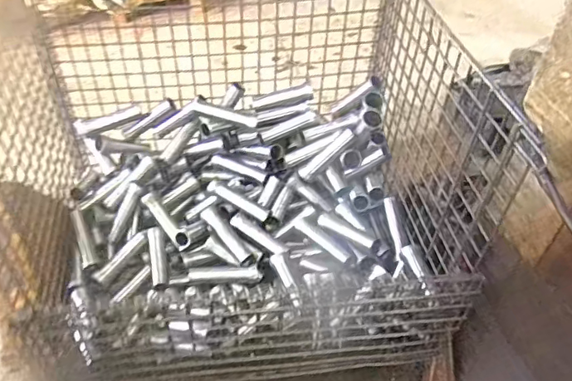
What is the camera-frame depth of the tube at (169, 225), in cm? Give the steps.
Edges: (146, 194), (187, 247)
Real span parallel to the image plane ≈ 19.7 cm
Span in the image = √((187 - 146)² + (247 - 194)²) = 67 px
Focal length ≈ 520 px
Depth = focal length · real span / span in the image = 520 · 19.7 / 67 = 152.9 cm
